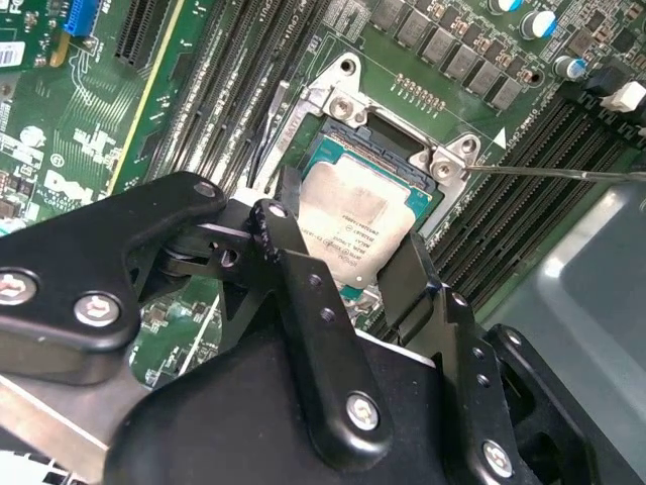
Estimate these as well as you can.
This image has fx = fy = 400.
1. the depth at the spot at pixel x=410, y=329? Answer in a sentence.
The z-distance from the camera to the spot at pixel x=410, y=329 is 12.3 cm.
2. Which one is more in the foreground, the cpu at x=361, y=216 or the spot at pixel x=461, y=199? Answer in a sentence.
Looking at the cpu at x=361, y=216 and the spot at pixel x=461, y=199, what sits nearer the lens is the cpu at x=361, y=216.
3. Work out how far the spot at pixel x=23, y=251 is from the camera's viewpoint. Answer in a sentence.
Measured from the camera, the spot at pixel x=23, y=251 is 6.2 cm away.
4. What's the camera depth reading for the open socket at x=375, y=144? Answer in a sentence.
The open socket at x=375, y=144 has a depth from the camera of 15.5 cm.
